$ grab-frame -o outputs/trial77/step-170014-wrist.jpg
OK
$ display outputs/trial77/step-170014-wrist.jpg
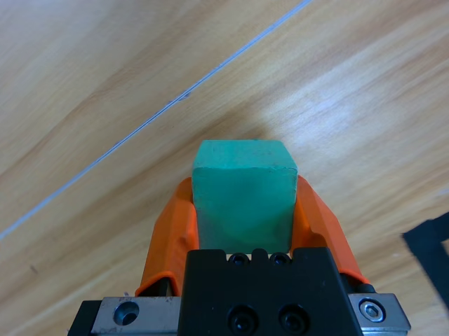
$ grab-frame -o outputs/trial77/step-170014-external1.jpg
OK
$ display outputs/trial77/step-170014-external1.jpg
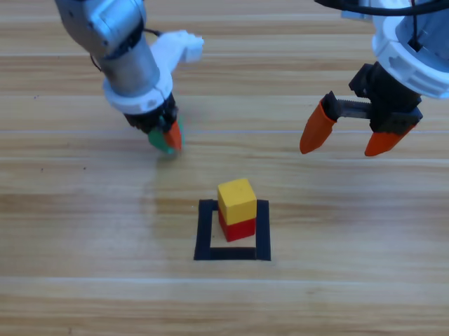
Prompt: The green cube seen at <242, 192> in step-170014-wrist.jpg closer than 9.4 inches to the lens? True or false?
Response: True.

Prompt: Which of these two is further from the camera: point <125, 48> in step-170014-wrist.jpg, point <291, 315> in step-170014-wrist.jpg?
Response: Point <125, 48> in step-170014-wrist.jpg.

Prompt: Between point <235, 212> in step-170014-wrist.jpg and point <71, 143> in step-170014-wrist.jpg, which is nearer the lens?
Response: Point <235, 212> in step-170014-wrist.jpg.

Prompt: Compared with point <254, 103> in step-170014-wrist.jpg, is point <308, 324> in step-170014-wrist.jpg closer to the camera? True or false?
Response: True.

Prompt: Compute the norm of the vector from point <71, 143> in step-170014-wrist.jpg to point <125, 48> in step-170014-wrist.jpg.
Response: Roughly 2.6 inches.

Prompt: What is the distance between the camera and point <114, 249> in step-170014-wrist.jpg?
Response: Roughly 7.6 inches.

